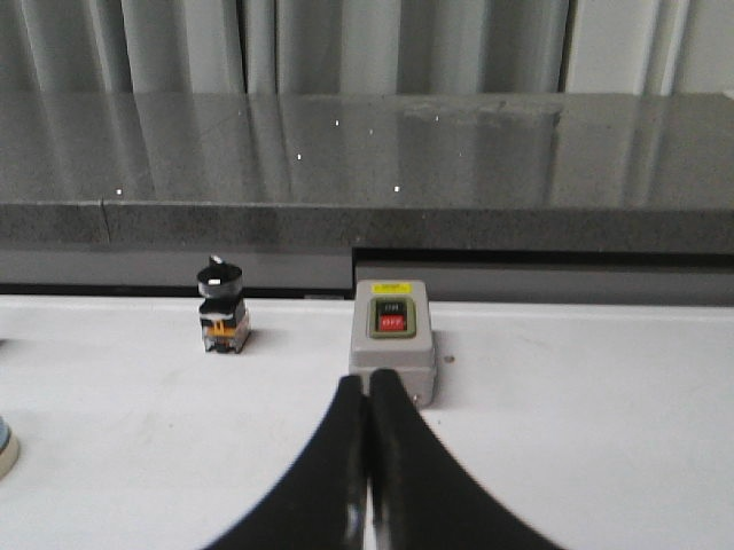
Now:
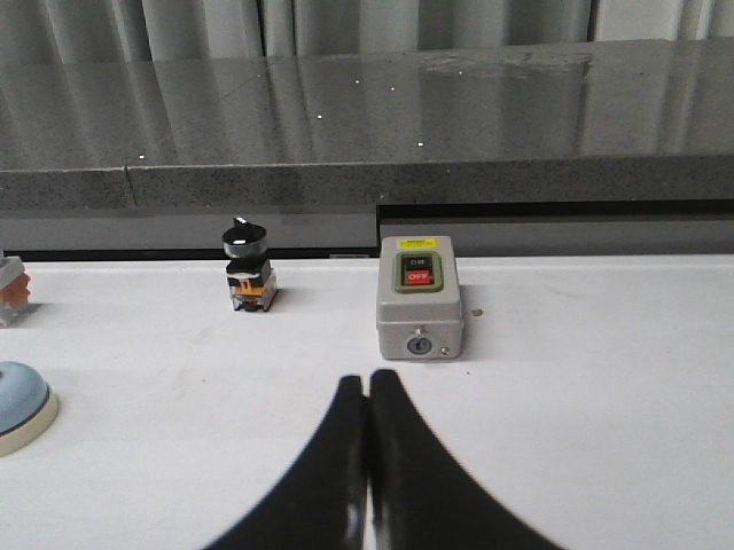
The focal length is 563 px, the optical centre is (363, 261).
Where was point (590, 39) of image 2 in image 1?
[560, 90]
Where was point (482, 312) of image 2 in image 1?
[454, 359]
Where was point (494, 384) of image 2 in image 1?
[465, 433]
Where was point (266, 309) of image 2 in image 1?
[238, 351]
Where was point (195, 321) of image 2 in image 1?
[165, 361]
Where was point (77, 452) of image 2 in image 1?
[37, 499]
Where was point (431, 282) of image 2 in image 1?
[405, 328]
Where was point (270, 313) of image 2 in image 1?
[241, 355]
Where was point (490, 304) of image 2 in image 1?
[462, 351]
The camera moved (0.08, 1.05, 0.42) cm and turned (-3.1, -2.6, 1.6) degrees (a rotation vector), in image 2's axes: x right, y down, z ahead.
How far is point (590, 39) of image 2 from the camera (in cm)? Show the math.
Match in image 1: (560, 90)
Lens distortion: small
Corrected for the turn = (560, 90) rotated by (3.1, 2.6, -1.6) degrees = (588, 47)
Shift in y = 47 − 39 = 8 px, too small to triangulate
Estimated depth ≈ 102.6 cm
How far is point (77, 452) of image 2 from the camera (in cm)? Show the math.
Match in image 1: (37, 499)
Lens distortion: small
Corrected for the turn = (37, 499) rotated by (3.1, 2.6, -1.6) degrees = (83, 467)
Shift in y = 467 − 452 = 15 px
Pixels from centre = 467 − 261 = 206 px
Depth = (focal length × move down − pixels from centre × move ahead) ÷ shift = (563 × 1.05 − 206 × 0.42) ÷ 15 = (591.15 − 86.52) ÷ 15 = 504.63 ÷ 15 = 33.6 cm
